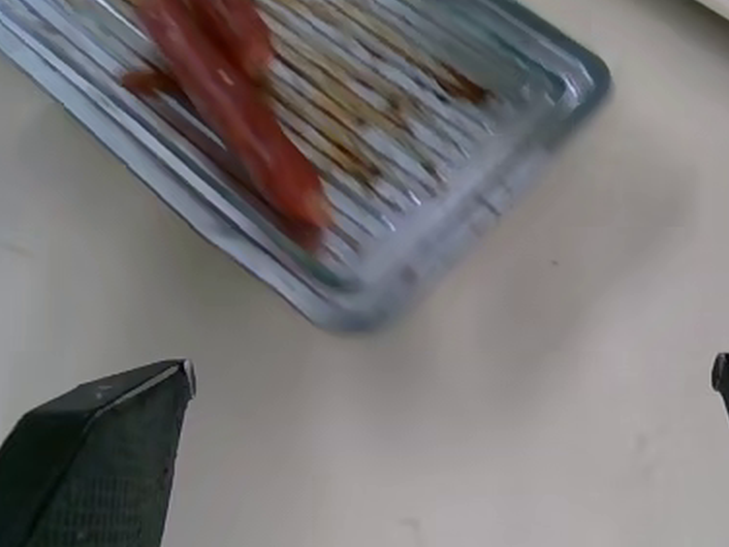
> How far from the point at <450, 518> is the tray at <454, 144>?
The segment joining the tray at <454, 144> and the point at <450, 518> has a length of 13.0 centimeters.
> dist the point at <158, 113> to the point at <588, 18>?
The point at <158, 113> and the point at <588, 18> are 19.2 centimeters apart.
> Say whether the tray at <454, 144> is located less than 60 centimeters from the camera that shot this.
Yes
> How much distance separates the camera from the point at <394, 16>?
The z-distance from the camera to the point at <394, 16> is 30.4 centimeters.
